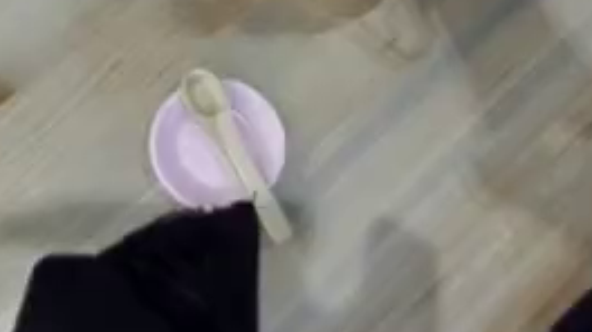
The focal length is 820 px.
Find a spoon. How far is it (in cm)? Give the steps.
Position in the image: (205, 90)
Opposite edges: (189, 72), (291, 231)
Apparent size = sqrt((291 - 189)^2 + (231 - 72)^2) = 189 px
Real size: about 10.8 cm
Distance = focal length * real size / apparent size = 820 * 10.8 / 189 = 46.9 cm
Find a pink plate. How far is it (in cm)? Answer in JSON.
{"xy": [193, 173], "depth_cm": 47.3}
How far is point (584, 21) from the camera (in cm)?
53.1
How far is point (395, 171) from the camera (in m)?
0.499
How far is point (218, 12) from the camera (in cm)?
49.3
